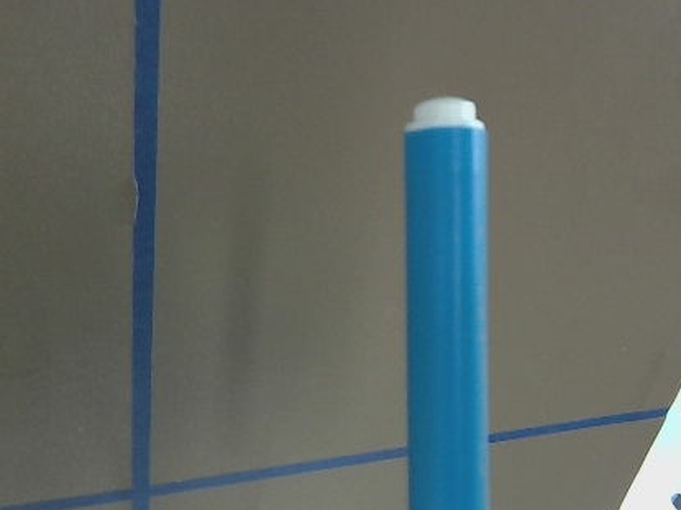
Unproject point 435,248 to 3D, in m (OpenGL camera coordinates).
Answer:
(0.016, 0.001, -0.127)

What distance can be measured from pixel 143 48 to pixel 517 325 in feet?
0.944

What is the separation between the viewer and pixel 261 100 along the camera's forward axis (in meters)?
0.341

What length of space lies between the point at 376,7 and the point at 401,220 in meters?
0.118

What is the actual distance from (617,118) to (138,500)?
361mm

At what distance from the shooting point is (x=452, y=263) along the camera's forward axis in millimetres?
126

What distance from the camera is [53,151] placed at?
32.8 centimetres

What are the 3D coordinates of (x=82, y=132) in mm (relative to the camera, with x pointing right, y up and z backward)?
(-109, 52, -326)

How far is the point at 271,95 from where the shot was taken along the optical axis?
1.118ft

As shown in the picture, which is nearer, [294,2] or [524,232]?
[294,2]

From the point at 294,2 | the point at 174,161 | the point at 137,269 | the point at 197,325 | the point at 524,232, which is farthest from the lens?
the point at 524,232

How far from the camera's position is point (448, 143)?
0.411ft

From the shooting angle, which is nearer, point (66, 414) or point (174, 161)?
point (174, 161)

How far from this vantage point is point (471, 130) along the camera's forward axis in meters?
0.126

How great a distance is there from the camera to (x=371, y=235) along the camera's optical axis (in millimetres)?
404

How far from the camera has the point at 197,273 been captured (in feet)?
1.266

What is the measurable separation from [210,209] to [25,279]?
0.091 m

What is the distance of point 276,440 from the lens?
1.564 feet

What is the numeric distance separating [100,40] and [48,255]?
0.351 feet

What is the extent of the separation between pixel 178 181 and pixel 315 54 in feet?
0.282

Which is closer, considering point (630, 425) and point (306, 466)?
point (306, 466)

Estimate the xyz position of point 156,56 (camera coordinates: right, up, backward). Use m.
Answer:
(-0.076, 0.082, -0.316)

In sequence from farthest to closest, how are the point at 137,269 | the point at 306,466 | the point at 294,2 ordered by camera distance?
1. the point at 306,466
2. the point at 137,269
3. the point at 294,2
